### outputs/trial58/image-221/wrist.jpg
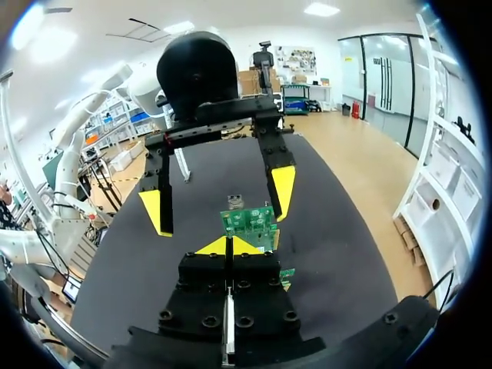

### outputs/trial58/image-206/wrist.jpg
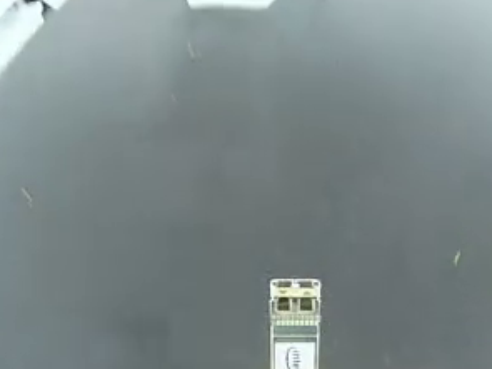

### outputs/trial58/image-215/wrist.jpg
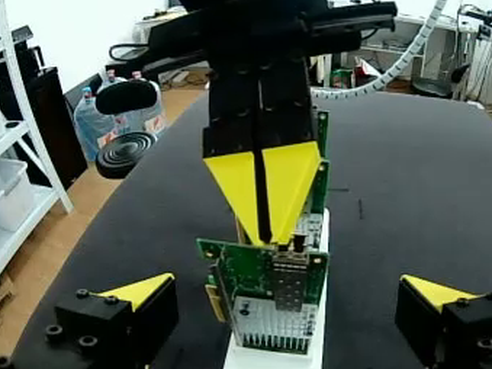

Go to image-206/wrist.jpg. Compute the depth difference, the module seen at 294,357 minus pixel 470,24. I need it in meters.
-0.145 metres
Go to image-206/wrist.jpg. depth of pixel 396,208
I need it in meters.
0.172 metres
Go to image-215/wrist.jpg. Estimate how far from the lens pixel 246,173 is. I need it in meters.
0.117 metres
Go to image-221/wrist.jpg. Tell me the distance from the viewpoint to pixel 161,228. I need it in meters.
0.109 metres
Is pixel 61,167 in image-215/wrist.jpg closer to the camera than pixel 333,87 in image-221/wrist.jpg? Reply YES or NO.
YES
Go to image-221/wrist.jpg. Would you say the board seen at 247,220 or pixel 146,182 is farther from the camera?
the board seen at 247,220
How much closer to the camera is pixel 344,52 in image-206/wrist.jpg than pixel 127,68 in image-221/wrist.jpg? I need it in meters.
0.170 metres
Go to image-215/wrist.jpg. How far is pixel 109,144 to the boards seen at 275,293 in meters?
1.392 metres
